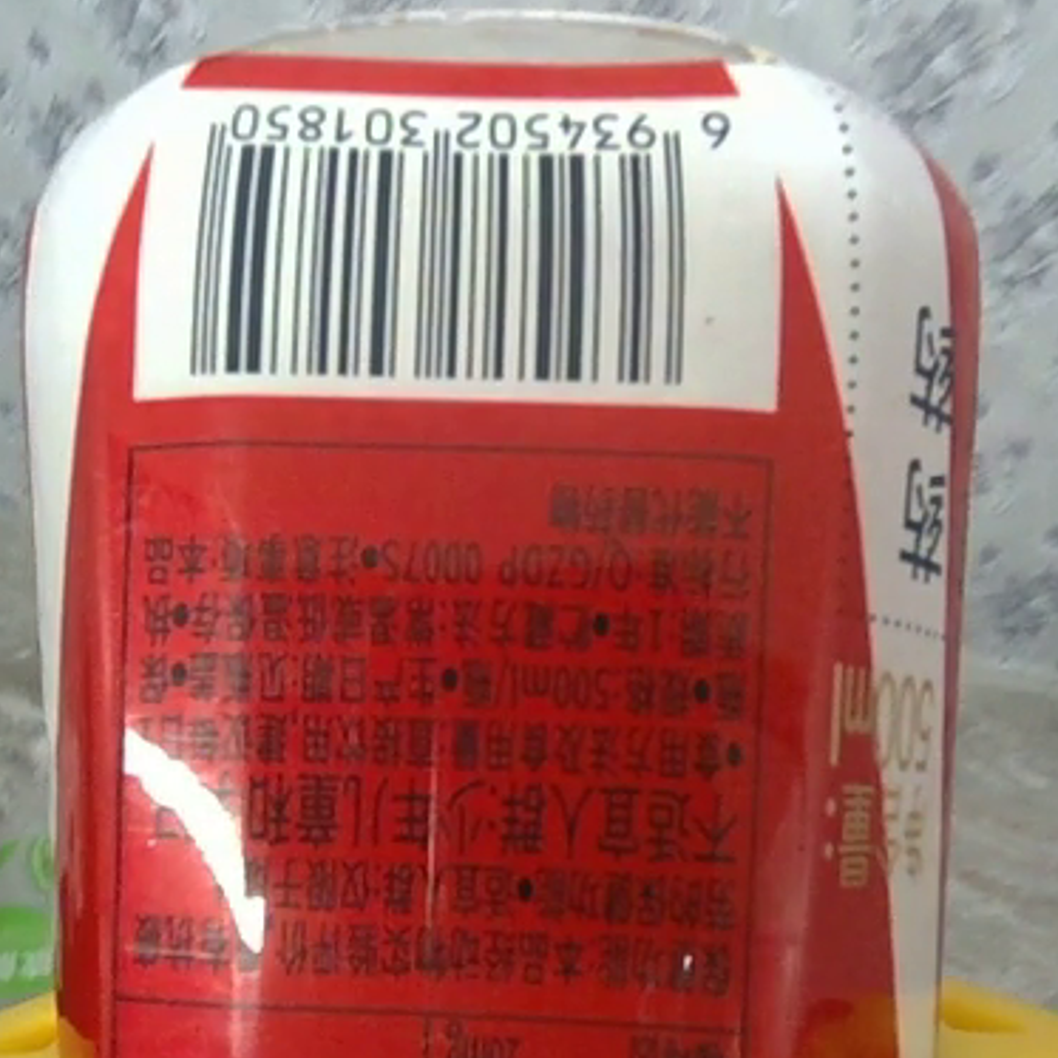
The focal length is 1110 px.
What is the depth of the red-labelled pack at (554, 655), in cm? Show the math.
Physical span ~ 5.4 cm
Edge pixels: (46, 655), (957, 655)
Span in pixels = 957 - 46 = 911 px
Depth = focal length * physical span / span in pixels = 1110 * 5.4 / 911 = 6.6 cm
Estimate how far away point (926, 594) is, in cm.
6.5
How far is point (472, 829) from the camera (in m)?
0.060
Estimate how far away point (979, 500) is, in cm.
55.7
